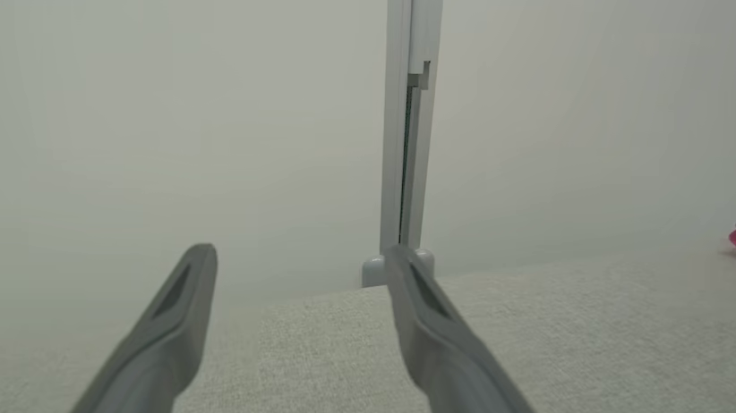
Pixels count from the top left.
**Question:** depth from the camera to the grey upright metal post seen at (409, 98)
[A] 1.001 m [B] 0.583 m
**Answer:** B

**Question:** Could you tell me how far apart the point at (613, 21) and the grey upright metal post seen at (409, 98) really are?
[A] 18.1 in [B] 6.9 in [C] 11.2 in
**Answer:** C

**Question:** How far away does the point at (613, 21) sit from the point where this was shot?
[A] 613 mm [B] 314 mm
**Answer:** A

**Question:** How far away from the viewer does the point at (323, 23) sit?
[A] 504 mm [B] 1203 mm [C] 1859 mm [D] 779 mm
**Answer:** A

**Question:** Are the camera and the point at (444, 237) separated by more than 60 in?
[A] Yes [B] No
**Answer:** B

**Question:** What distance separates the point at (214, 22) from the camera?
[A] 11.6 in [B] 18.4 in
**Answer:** B

